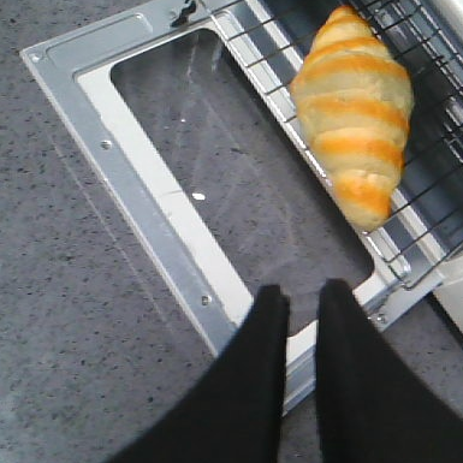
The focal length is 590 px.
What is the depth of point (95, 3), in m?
0.462
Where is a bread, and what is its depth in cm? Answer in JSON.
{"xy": [357, 125], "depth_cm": 35.6}
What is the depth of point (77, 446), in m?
0.340
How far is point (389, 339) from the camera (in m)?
0.436
